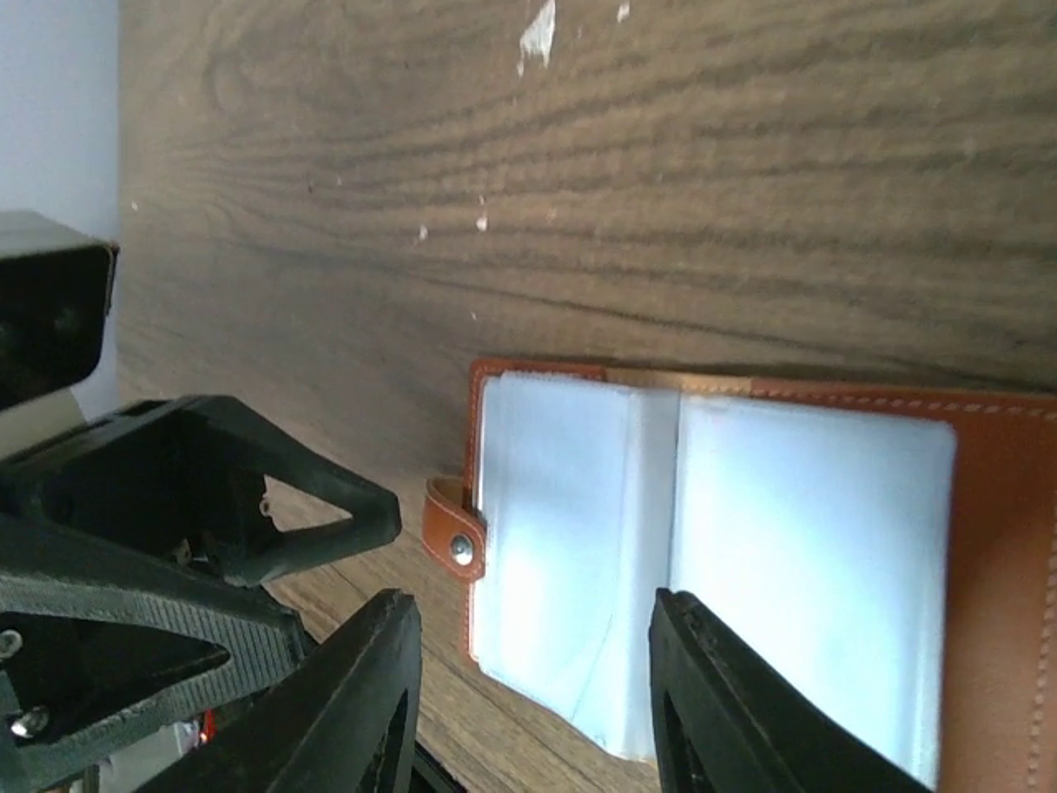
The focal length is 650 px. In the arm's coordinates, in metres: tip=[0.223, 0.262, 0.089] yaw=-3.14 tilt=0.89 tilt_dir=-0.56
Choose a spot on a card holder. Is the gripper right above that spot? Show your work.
Card holder: at (1000, 698)
Spot straight below the gripper: (749, 553)
Error right in the image ≈ 0.043 m
Error up in the image ≈ -0.019 m
Image right, in the arm's axes = (cos(yaw), sin(yaw)) = (cos(-3.14), sin(-3.14)) = (-1.000, -0.002)
Image up, in the arm's axes = (-sin(yaw), cos(yaw)) = (0.002, -1.000)
Move = error right · image right + error up · image up = 0.043 · (-1.000, -0.002) + (-0.019) · (0.002, -1.000) = (-0.043, 0.019) m
New position = tip + move = (0.223, 0.262) + (-0.043, 0.019) = (0.180, 0.281) m
Distance to move = √((-0.043)² + 0.019²) = 0.047 m
Lined up (within 0.02 m)? 0.047 ≥ 0.02, so no
